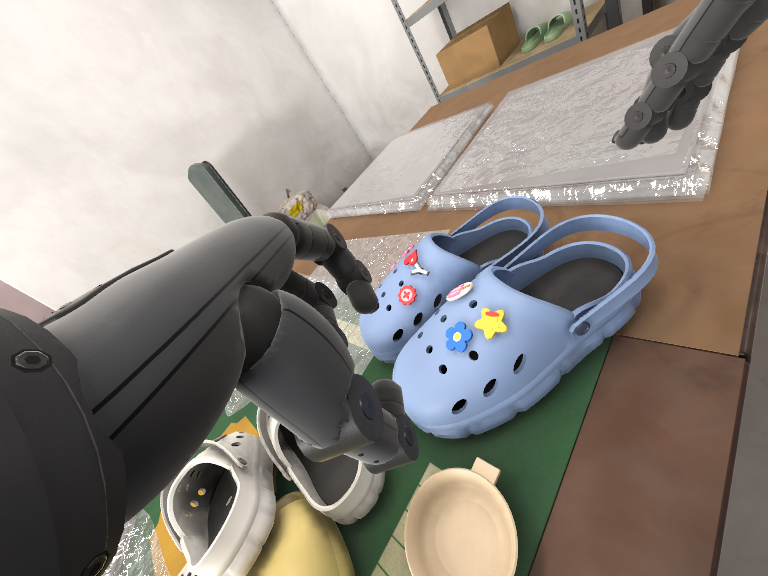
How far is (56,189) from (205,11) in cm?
172.7

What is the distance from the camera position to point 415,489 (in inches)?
13.33

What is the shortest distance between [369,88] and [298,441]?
338.8 cm

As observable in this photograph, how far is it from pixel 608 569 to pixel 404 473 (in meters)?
0.19

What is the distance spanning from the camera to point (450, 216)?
0.67 meters

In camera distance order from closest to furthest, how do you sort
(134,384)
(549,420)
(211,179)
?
(134,384)
(549,420)
(211,179)

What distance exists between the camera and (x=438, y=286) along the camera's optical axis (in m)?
0.41

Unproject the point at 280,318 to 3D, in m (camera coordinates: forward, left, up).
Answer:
(0.085, 0.027, -0.008)

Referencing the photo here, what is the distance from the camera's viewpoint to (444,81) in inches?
97.69

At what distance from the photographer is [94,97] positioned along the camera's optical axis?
2.14m

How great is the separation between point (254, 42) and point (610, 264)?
3.43 metres

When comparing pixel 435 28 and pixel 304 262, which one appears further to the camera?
pixel 435 28

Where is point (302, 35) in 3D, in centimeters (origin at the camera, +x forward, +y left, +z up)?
(289.0, 73.5, 227.9)

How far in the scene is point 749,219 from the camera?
0.34 m

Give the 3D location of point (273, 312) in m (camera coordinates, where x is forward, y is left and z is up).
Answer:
(0.084, 0.029, -0.006)

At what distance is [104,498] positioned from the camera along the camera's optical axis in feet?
0.15

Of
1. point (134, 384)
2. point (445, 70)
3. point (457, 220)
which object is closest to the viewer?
point (134, 384)

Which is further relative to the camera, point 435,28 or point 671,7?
point 435,28

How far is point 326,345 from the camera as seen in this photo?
0.09 metres

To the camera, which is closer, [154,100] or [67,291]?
[67,291]

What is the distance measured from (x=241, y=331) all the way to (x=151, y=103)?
310.9 cm

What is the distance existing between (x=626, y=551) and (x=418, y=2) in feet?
9.40

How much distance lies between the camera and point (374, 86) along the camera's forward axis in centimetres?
287.8
